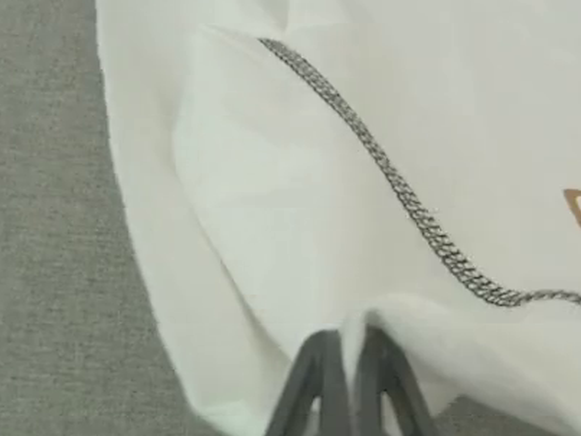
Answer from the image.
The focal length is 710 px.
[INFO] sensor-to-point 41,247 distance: 22.5 centimeters.
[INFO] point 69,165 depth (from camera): 24.5 centimeters.
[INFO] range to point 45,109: 25.9 centimeters.
